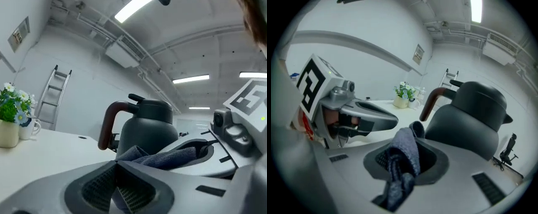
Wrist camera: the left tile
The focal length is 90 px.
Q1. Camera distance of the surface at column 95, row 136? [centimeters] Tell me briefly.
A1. About 224 cm.

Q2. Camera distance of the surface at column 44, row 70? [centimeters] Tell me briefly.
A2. About 136 cm.

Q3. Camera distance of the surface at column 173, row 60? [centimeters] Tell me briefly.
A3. About 307 cm.

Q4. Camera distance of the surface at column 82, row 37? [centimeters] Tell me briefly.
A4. About 203 cm.

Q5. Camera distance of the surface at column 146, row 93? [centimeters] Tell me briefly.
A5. About 418 cm.

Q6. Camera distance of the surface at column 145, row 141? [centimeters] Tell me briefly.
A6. About 16 cm.

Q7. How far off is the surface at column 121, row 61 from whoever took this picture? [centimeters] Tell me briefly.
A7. 276 cm or so.

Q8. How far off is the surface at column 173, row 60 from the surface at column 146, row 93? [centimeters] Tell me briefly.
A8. Approximately 175 cm.

